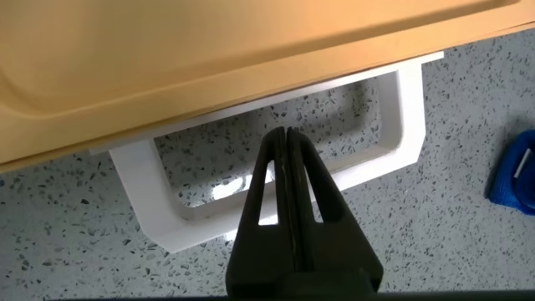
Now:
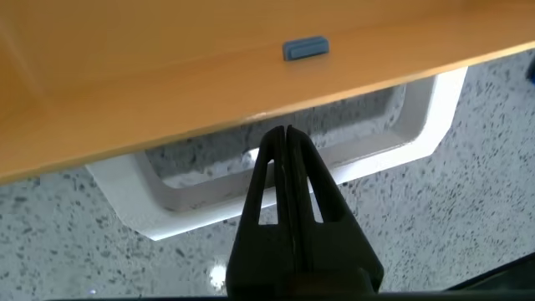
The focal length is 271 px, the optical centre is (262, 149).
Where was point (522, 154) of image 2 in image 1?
[503, 250]
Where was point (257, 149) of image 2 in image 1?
hidden
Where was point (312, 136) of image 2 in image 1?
hidden
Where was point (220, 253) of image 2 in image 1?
out of view
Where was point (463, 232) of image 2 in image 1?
out of view
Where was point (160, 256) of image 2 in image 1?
out of view
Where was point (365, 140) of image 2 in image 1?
hidden
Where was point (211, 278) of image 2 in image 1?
out of view
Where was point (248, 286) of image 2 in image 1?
on the gripper
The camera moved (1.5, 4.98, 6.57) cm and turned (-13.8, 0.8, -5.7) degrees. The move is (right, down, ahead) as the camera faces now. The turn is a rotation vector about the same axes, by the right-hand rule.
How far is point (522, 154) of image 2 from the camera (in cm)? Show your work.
Match in image 1: (503, 250)
Lens distortion: small
With the camera's turn undone = (503, 250) rotated by (13.8, -0.8, 5.7) degrees = (474, 201)
Disparity in x = 474 − 522 = -48 px
Pixels from centre = 474 − 262 = 212 px
Depth = (focal length × move right − pixels from centre × move ahead) / disparity = (271 × 1.5 − 212 × 6.57) / (-48) = (406.5 − 1392.84) / (-48) = -986.34 / (-48) = 20.5 cm
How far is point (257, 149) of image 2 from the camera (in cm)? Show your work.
Match in image 1: hidden, so can't triangulate
Estimated depth ≈ 14.0 cm
